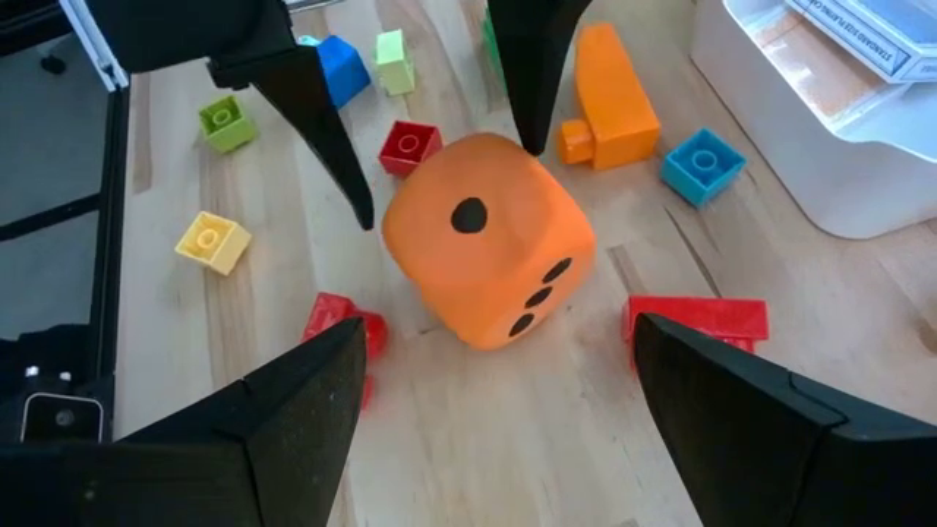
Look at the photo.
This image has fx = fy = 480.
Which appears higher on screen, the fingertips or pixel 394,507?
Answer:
The fingertips.
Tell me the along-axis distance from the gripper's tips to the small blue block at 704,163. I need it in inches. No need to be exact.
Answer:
7 in.
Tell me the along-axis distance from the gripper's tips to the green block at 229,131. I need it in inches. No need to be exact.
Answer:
11 in.
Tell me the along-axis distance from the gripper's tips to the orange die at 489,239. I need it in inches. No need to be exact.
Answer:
4 in.
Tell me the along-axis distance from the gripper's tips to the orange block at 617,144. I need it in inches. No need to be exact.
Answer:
8 in.
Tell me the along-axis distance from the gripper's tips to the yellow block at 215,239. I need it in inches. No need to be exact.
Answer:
8 in.
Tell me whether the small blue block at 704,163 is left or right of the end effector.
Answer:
Right.
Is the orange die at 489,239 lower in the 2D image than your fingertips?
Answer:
No.
